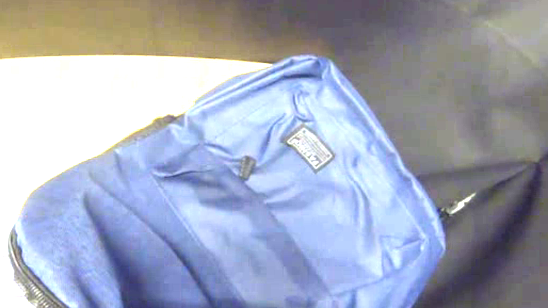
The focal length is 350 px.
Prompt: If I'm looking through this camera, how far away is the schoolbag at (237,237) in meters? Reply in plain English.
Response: Relative to the camera, the schoolbag at (237,237) sits at a depth of 0.216 metres.

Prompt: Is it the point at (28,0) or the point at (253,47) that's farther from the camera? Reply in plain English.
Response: From the camera's viewpoint, the farther of the point at (28,0) and the point at (253,47) is the point at (253,47).

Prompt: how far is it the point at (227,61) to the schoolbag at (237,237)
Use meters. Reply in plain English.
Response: The Euclidean distance from the point at (227,61) to the schoolbag at (237,237) measures 0.354 metres.

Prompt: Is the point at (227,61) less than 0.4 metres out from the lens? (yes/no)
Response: no

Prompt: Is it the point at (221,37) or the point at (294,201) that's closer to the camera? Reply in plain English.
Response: Depth-wise, of the point at (221,37) and the point at (294,201), the nearer is the point at (294,201).

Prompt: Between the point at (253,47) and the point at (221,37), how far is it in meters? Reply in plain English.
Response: The point at (221,37) and the point at (253,47) are 0.045 metres apart.

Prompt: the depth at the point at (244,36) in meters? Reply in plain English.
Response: Seen from the camera, the point at (244,36) lies at a depth of 0.441 metres.

